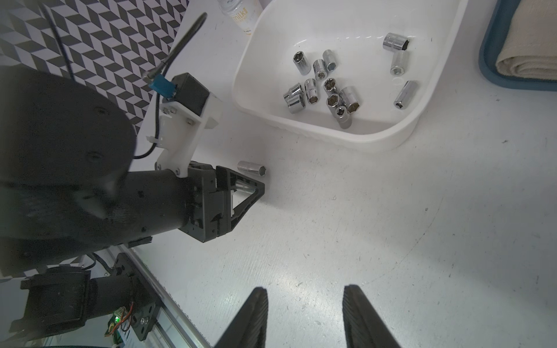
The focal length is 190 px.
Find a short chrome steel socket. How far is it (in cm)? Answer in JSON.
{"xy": [300, 59], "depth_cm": 27.3}
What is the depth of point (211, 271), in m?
0.29
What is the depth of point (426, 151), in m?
0.20
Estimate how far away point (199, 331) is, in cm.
28.5
